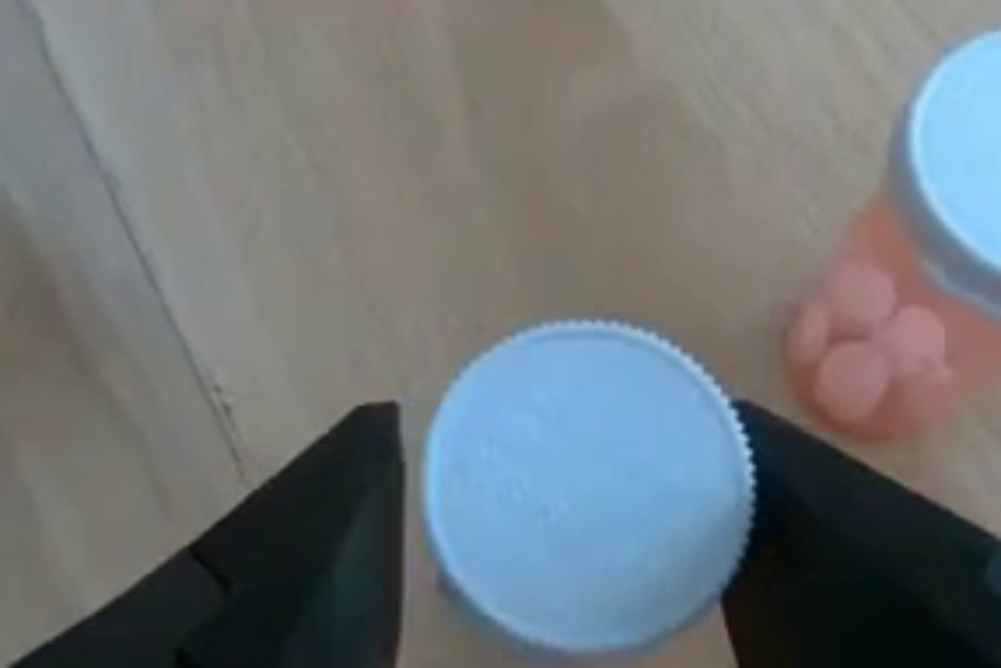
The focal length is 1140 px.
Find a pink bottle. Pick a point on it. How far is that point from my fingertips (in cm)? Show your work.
Where the fingertips would meet: pixel (571, 442), depth: about 10.9 cm
Pink bottle: pixel (586, 491), depth: about 8.7 cm
Ahead = object depth - fingertip depth = 8.7 - 10.9 = -2.2 cm
Right of the fingertips: about -0.1 cm
Down from the fingertips: about 0.0 cm
Straight-line distance = sqrt(ahead^2 + right^2 + down^2) = sqrt((-2.2)^2 + (-0.1)^2 + 0.0^2) = 2.2 cm
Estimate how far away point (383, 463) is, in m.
0.091
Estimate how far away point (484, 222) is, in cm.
16.4
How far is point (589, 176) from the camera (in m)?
0.167
